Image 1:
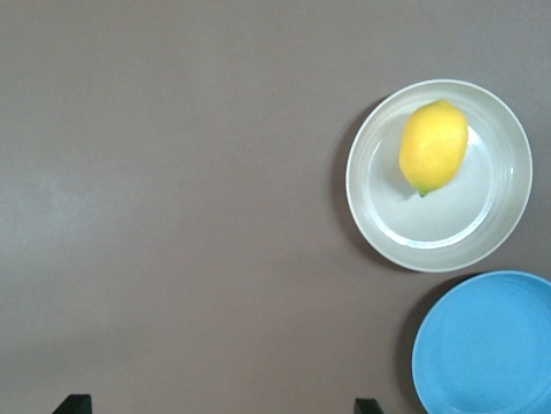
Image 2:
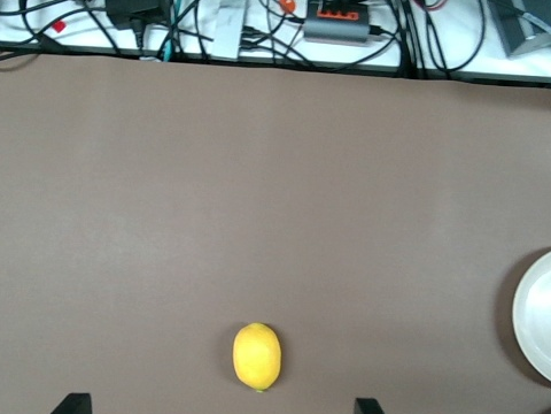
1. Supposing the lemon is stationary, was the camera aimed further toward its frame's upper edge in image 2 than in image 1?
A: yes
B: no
A: yes
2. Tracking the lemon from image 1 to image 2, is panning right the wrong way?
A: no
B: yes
B: yes
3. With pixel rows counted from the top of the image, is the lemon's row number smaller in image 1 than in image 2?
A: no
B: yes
B: yes
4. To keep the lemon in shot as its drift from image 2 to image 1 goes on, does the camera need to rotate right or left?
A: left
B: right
B: right
